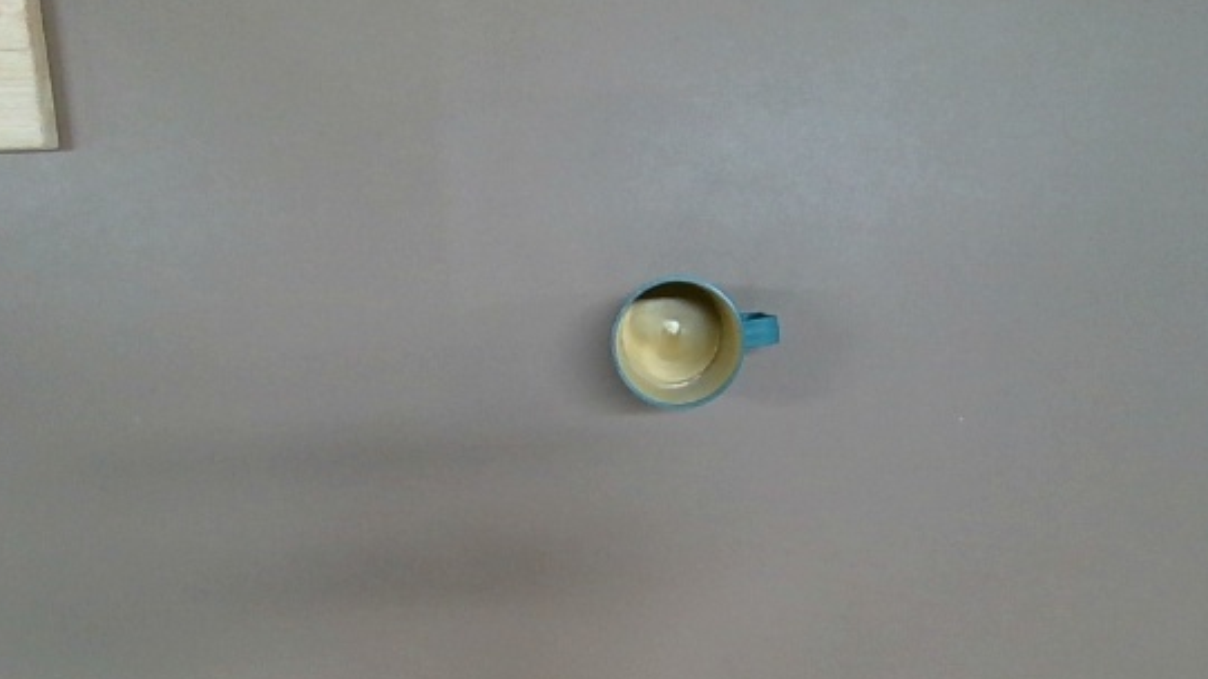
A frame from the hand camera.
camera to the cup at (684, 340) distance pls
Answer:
62.3 centimetres
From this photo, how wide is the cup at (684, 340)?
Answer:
9.3 centimetres
